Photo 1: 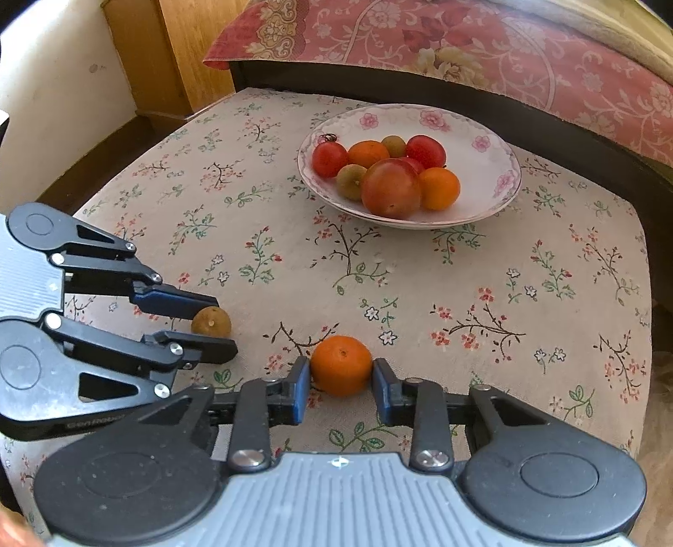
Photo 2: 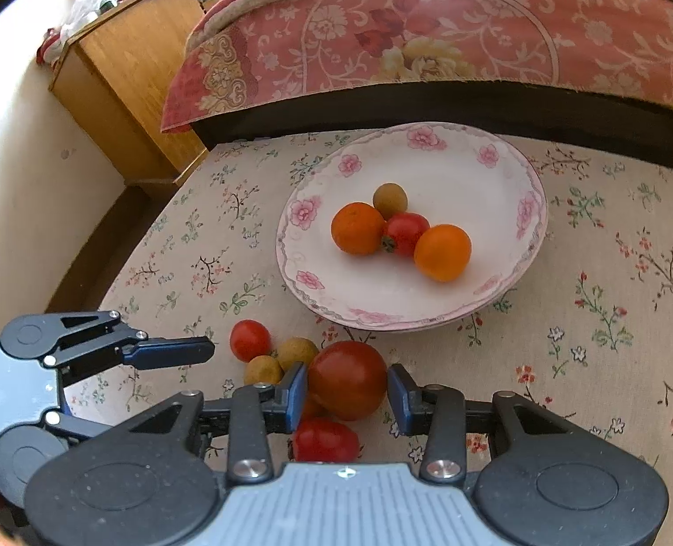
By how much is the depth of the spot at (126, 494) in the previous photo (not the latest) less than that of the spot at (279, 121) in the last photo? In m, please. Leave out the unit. 0.335
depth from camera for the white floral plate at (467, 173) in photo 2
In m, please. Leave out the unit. 0.227
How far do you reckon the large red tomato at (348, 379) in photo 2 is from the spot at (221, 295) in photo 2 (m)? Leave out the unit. 0.177
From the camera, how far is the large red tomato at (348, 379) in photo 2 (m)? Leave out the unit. 0.128
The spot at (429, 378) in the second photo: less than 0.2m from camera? Yes.
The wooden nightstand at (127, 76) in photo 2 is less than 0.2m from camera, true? No.
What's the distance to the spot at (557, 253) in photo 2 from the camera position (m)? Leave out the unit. 0.176
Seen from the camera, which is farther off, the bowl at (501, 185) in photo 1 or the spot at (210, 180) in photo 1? spot at (210, 180) in photo 1
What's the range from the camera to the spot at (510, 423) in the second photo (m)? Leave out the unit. 0.065
